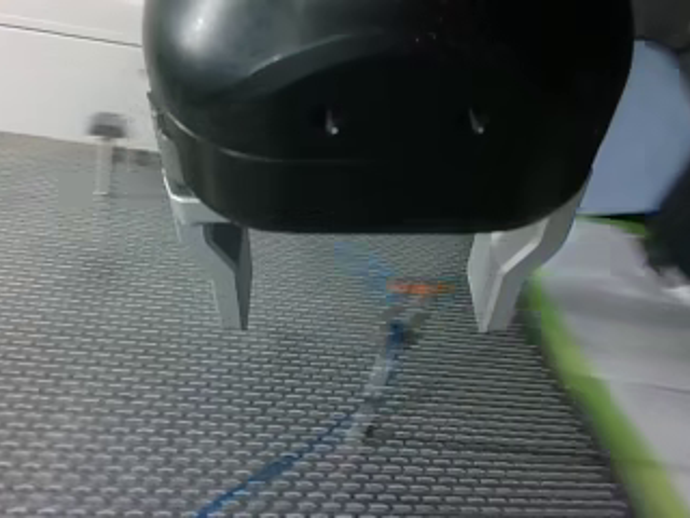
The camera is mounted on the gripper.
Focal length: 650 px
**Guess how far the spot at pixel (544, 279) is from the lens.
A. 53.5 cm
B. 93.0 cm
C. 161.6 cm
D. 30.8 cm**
B

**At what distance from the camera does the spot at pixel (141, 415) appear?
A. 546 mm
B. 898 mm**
A

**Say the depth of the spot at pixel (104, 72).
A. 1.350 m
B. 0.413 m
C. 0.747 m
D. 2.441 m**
A

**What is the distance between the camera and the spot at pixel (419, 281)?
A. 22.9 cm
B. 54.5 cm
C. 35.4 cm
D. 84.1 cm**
D

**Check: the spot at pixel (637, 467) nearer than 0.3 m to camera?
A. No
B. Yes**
A

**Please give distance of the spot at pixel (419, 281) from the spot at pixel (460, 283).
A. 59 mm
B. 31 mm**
A

